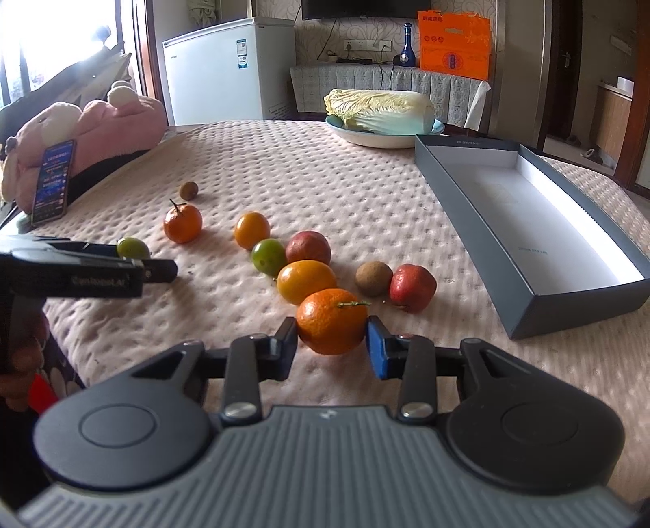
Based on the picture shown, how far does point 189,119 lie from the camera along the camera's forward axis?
1.93 metres

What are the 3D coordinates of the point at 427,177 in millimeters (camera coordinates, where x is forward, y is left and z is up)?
(351, -119, 88)

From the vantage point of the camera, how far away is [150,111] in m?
0.47

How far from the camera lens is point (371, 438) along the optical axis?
48mm

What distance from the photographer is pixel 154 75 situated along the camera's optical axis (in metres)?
1.80

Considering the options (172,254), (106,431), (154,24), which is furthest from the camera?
(154,24)

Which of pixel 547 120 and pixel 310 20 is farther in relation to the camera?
pixel 310 20

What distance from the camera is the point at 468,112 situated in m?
1.49

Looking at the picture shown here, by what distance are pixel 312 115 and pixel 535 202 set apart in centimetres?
184.8

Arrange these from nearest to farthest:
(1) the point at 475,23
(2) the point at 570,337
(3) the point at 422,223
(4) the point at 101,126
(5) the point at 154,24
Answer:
(2) the point at 570,337
(3) the point at 422,223
(4) the point at 101,126
(1) the point at 475,23
(5) the point at 154,24

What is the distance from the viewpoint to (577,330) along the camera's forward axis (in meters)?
0.16

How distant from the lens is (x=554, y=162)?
0.44 metres

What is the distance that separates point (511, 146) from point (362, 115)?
0.809 feet

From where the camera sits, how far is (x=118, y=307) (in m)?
0.19

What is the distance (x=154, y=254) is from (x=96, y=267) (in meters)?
0.13

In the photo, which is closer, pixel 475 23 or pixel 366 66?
pixel 475 23

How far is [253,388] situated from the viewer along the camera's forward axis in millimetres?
64

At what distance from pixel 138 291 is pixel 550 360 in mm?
269

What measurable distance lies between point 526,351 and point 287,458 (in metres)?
0.18

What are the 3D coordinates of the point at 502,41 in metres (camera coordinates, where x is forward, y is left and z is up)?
(1.400, -1.145, 1.383)

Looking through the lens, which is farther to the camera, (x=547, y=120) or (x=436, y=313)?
(x=547, y=120)

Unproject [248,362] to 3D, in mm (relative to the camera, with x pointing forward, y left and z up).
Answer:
(77, 22, -31)

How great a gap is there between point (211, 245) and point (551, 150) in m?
2.83
